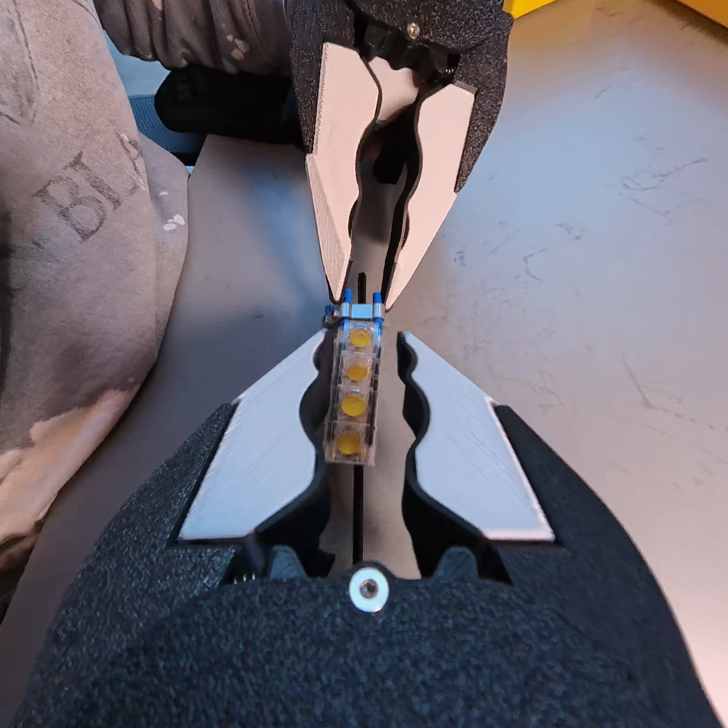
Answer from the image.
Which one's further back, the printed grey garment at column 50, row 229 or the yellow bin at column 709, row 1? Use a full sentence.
Of the printed grey garment at column 50, row 229 and the yellow bin at column 709, row 1, the one farther from the camera is the yellow bin.
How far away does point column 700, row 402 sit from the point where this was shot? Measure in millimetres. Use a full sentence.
The estimated depth of point column 700, row 402 from the camera is 167 millimetres.
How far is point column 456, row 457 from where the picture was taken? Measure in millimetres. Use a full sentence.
Point column 456, row 457 is at a depth of 78 millimetres.
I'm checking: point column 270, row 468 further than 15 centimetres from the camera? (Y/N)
N
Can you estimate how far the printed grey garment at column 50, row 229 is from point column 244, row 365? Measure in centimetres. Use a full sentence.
From point column 244, row 365 to the printed grey garment at column 50, row 229 it is 11.0 centimetres.
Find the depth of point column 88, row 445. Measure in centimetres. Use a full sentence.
Relative to the camera, point column 88, row 445 sits at a depth of 19.0 centimetres.
